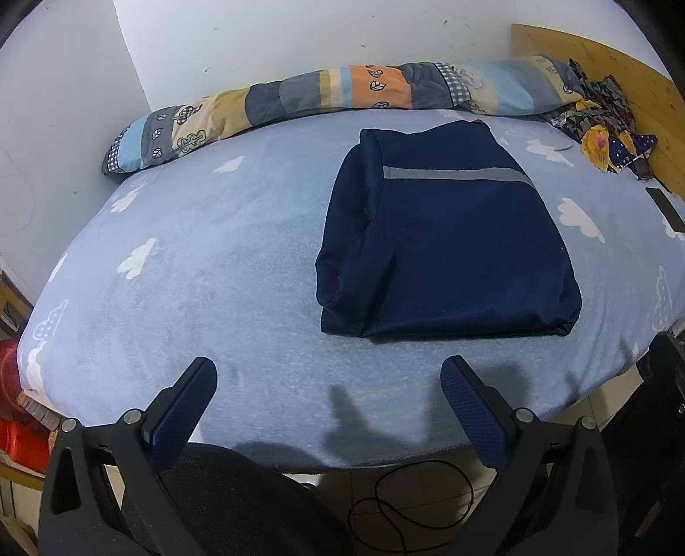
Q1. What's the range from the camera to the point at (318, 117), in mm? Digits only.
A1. 654

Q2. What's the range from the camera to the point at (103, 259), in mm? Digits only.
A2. 372

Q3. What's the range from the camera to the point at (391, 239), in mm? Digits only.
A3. 223

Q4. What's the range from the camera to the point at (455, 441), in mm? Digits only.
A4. 149

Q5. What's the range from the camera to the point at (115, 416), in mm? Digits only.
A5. 175

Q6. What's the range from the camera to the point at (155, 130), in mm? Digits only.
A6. 609

